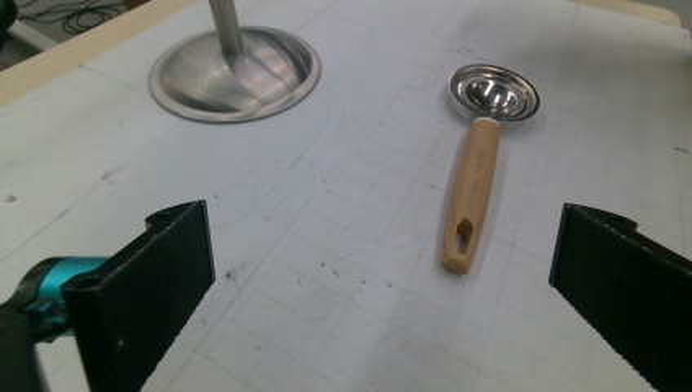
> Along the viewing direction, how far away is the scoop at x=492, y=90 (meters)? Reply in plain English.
Seen from the camera, the scoop at x=492, y=90 lies at a depth of 0.301 meters.
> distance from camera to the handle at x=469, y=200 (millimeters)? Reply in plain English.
Looking through the camera, the handle at x=469, y=200 is about 216 millimeters away.
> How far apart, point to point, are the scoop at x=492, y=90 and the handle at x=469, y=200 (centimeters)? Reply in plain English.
Between the scoop at x=492, y=90 and the handle at x=469, y=200, the distance is 13.4 centimeters.
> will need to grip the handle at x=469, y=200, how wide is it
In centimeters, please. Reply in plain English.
To grasp the handle at x=469, y=200, the gripper must open about 2.3 centimeters.
